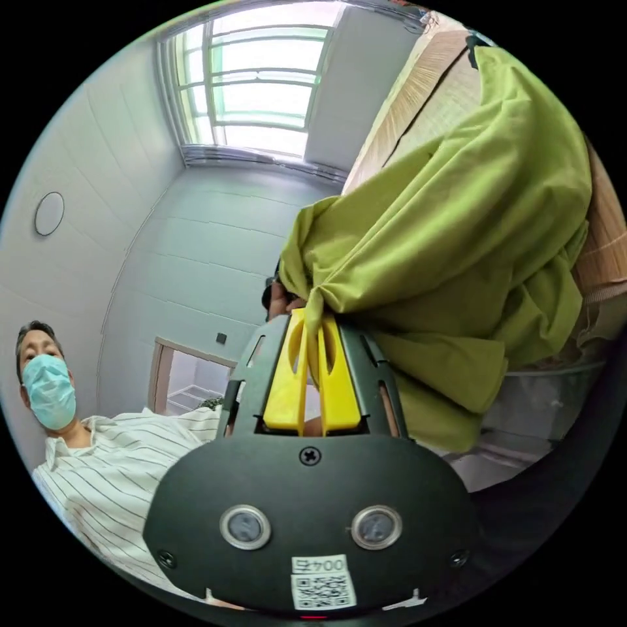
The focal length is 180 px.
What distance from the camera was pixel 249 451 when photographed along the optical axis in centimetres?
4.5

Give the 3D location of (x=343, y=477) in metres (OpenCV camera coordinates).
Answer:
(0.008, 0.044, 0.039)

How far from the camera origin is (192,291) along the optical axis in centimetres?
239.4

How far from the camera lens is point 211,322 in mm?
2495

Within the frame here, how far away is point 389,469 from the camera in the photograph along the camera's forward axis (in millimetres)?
40

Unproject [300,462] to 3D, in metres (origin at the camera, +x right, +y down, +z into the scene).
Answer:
(-0.004, 0.041, 0.043)

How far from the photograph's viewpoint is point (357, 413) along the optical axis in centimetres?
6.2

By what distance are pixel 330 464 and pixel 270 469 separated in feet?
0.056

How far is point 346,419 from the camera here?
60 mm

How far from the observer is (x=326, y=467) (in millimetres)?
42

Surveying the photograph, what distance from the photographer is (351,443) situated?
47 mm

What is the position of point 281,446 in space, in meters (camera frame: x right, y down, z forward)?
(-0.010, 0.038, 0.047)

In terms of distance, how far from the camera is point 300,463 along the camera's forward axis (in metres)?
0.043
